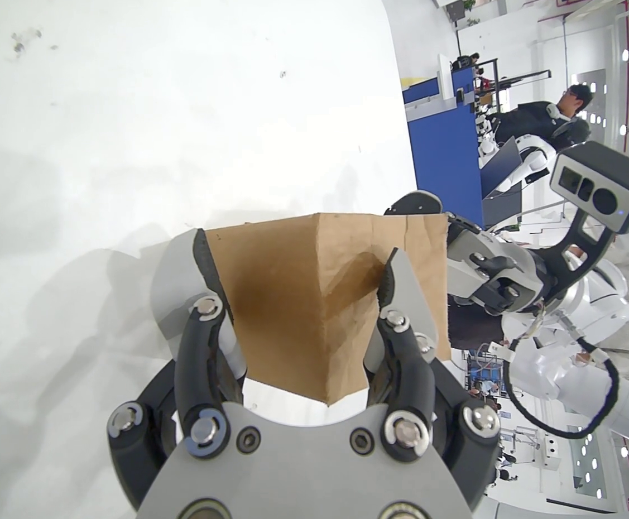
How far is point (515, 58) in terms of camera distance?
4.916 metres

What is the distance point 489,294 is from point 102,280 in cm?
24.4

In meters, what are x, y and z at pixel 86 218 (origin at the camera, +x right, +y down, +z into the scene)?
(-0.096, -0.017, 0.105)

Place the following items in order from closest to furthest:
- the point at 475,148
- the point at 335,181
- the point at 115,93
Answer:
the point at 115,93, the point at 335,181, the point at 475,148

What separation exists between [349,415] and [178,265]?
284mm

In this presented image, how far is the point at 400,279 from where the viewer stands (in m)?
0.112

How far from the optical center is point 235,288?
0.133m

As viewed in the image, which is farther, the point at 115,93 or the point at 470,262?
the point at 470,262

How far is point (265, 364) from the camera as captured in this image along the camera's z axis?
13.1 cm

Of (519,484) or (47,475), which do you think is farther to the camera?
(519,484)

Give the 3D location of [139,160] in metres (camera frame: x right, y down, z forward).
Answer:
(-0.085, -0.048, 0.123)

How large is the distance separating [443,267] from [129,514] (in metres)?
0.208

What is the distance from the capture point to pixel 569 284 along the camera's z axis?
0.734 ft

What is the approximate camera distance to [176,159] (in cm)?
13.9

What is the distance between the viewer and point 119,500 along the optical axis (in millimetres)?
110

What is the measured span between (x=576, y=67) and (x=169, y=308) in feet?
24.907

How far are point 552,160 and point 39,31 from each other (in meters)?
2.665

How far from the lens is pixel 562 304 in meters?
0.234

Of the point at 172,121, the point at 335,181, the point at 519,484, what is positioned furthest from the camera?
the point at 519,484

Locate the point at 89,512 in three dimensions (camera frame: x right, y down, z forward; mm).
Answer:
(-96, 108, 99)

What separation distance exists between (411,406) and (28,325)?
0.431 ft

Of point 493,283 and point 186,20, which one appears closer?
point 186,20

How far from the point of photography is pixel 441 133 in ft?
3.192
